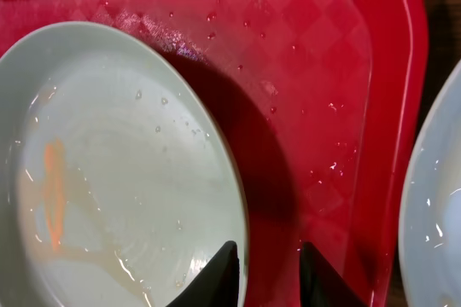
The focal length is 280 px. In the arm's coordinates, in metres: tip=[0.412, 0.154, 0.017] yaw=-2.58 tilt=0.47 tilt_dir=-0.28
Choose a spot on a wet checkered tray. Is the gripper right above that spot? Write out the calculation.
Wet checkered tray: pixel (300, 68)
Spot straight below the gripper: (287, 229)
Offset right in the picture ≈ 0.005 m
Offset up in the picture ≈ 0.068 m
Picture right, in the arm's axes = (cos(yaw), sin(yaw)) = (cos(-2.58), sin(-2.58)) = (-0.846, -0.533)
Picture up, in the arm's axes = (-sin(yaw), cos(yaw)) = (0.533, -0.846)
Move = offset right * picture right + offset up * picture up = 0.005 * (-0.846, -0.533) + 0.068 * (0.533, -0.846) = (0.032, -0.060) m
Goal = tip + move = (0.412, 0.154) + (0.032, -0.060) = (0.444, 0.094) m
Length of the move = sqrt(0.032^2 + (-0.060)^2) = 0.068 m
Lined up (within 0.02 m)? 0.068 >= 0.02, so no
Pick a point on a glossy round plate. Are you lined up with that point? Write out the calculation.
Glossy round plate: pixel (122, 209)
Spot straight below the gripper: (287, 229)
Offset right in the picture ≈ -0.087 m
Offset up in the picture ≈ 0.001 m
Picture right, in the arm's axes = (cos(yaw), sin(yaw)) = (cos(-2.58), sin(-2.58)) = (-0.846, -0.533)
Picture up, in the arm's axes = (-sin(yaw), cos(yaw)) = (0.533, -0.846)
Move = offset right * picture right + offset up * picture up = -0.087 * (-0.846, -0.533) + 0.001 * (0.533, -0.846) = (0.074, 0.046) m
Goal = tip + move = (0.412, 0.154) + (0.074, 0.046) = (0.486, 0.200) m
Length of the move = sqrt(0.074^2 + 0.046^2) = 0.087 m
Lined up (within 0.02 m)? 0.087 >= 0.02, so no
